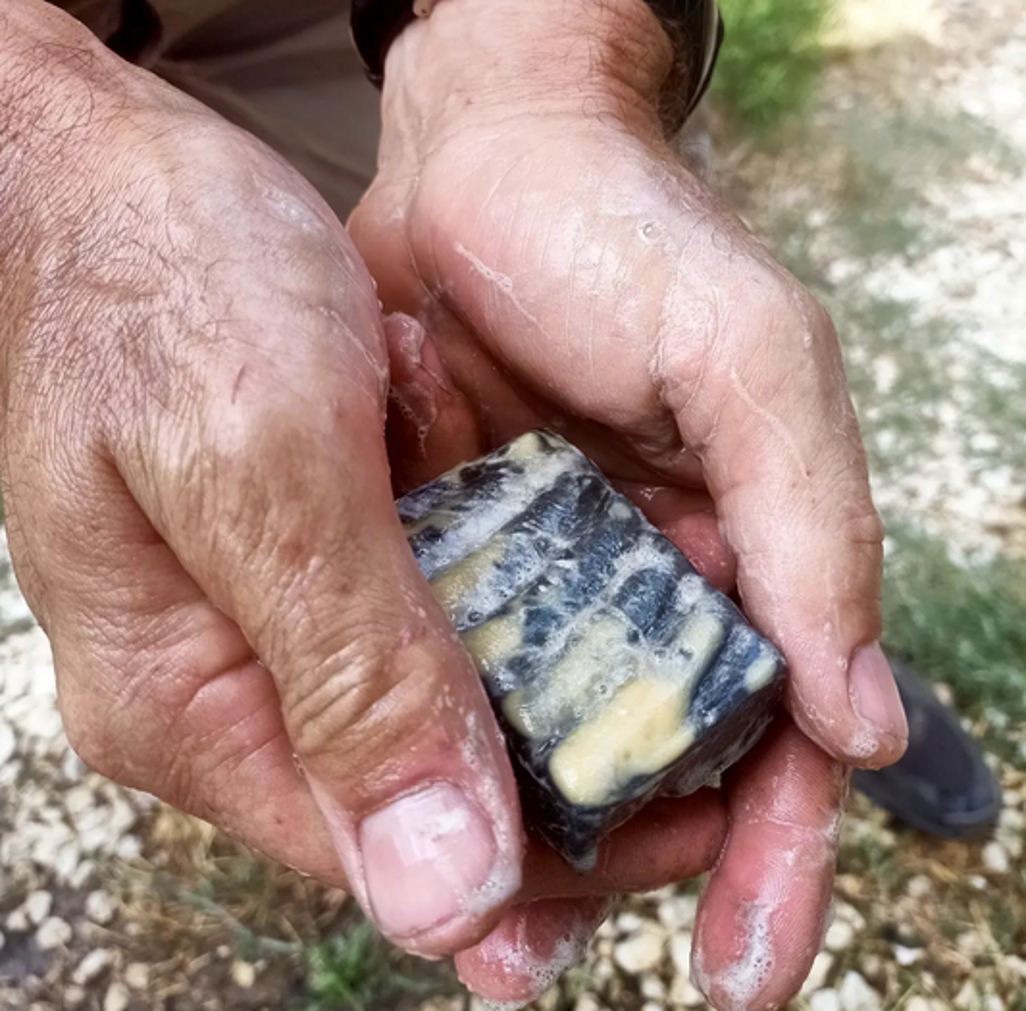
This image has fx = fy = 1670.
distance from camera to the black shoe? ~82.4 cm
What's the camera's distance to the surface at (951, 445)? ~103.4 cm
Looking at this photo, would you say the surface at (272, 730) is nearer to the camera than the surface at (976, 842)? Write 1 for yes and 0 for no. 1
How much distance separates the camera from the surface at (576, 663)? ~54.4 cm
how far between the surface at (976, 842) and the black shoe near (934, 771) ~4.0 cm
